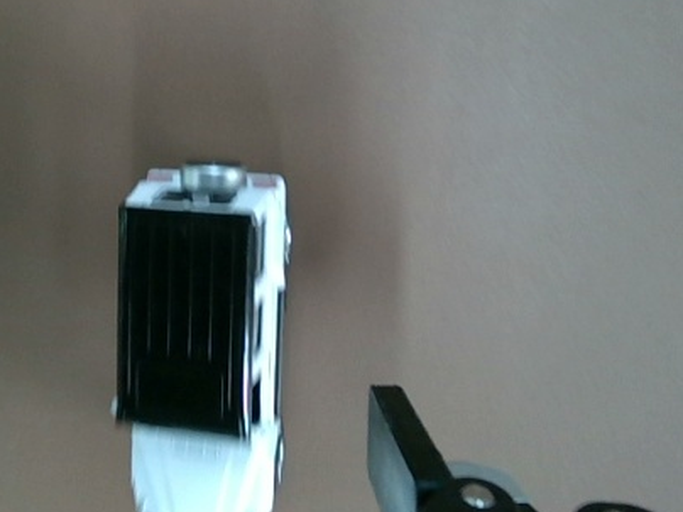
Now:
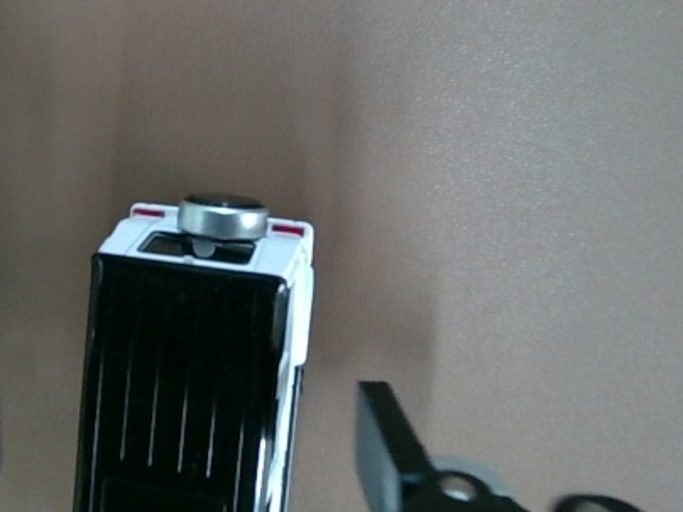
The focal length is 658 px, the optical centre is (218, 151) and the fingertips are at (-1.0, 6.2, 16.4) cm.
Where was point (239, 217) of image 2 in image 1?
[225, 174]
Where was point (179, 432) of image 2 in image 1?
[187, 329]
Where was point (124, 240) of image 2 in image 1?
[142, 196]
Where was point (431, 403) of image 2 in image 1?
[403, 305]
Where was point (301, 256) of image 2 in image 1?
[273, 200]
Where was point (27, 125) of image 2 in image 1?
[64, 116]
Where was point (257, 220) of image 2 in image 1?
[239, 176]
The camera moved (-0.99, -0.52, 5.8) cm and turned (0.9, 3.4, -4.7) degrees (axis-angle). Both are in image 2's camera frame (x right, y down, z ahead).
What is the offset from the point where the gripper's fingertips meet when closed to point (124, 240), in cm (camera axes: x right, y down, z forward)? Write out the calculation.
Match in image 1: (142, 196)
Lens distortion: small
Without the rotation = (142, 196) rotated by (-0.9, -3.4, 4.7) degrees = (98, 199)
Parallax in y = 199 - 240 = -41 px
Pixels from centre = 199 - 151 = 48 px
Depth = (focal length · move down - pixels from centre · move ahead) / parallax = (658 · (-0.52) - 48 · 5.8) / (-41) = (-342.16 - 278.4) / (-41) = -620.56 / (-41) = 15.1 cm
Right of the camera = (x - centre x) · depth / focal length = (124 - 218) · 15.1 / 658 = -2.2 cm
Down from the camera = (y - centre y) · depth / focal length = (240 - 151) · 15.1 / 658 = 2.0 cm
From the fingertips = (right, down, depth) - fingertips = (-2.2, 2.0, 15.1) - (-1.0, 6.2, 16.4) = (-1.2, -4.2, -1.3) cm
Between the fingers? no
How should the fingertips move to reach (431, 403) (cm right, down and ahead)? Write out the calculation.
Match in image 1: (403, 305)
Lens distortion: small
Without the rotation = (403, 305) rotated by (-0.9, -3.4, 4.7) degrees = (349, 327)
Parallax in x = 349 - 431 = -82 px
Pixels from centre = 349 - 218 = 131 px
Depth = (focal length · move right - pixels from centre · move ahead) / parallax = (658 · (-0.99) - 131 · 5.8) / (-82) = (-651.42 - 759.8) / (-82) = -1411.22 / (-82) = 17.2 cm
Right of the camera = (x - centre x) · depth / focal length = (431 - 218) · 17.2 / 658 = 5.6 cm
Down from the camera = (y - centre y) · depth / focal length = (403 - 151) · 17.2 / 658 = 6.6 cm
From the fingertips = (right, down, depth) - fingertips = (5.6, 6.6, 17.2) - (-1.0, 6.2, 16.4) = (6.6, 0.4, 0.8) cm
Between the fingers? no
